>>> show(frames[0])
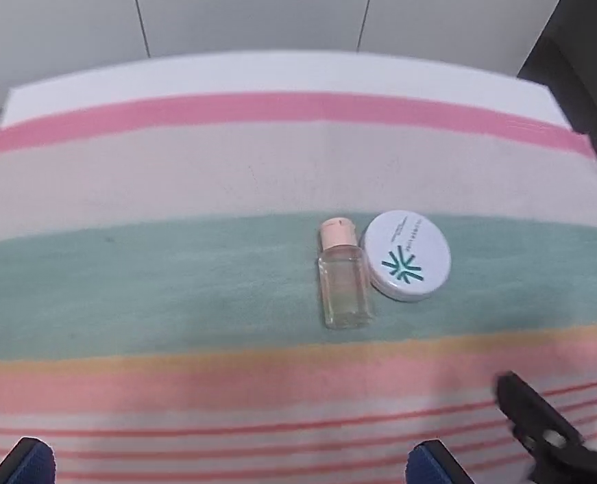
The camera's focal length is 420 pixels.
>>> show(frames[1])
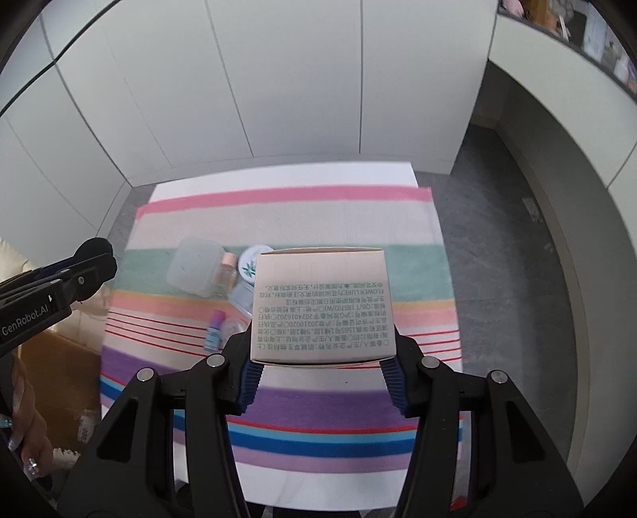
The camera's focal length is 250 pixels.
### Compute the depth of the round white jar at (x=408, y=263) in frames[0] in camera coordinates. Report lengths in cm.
24.5

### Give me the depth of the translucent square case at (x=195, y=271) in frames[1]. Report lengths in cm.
31.6

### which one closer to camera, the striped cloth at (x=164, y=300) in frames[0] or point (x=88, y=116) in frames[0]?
striped cloth at (x=164, y=300) in frames[0]

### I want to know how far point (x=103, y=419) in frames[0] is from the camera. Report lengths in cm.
19.6

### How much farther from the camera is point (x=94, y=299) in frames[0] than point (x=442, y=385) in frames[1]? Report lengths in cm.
16.6

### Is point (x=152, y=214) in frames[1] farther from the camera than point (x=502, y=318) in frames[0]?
yes

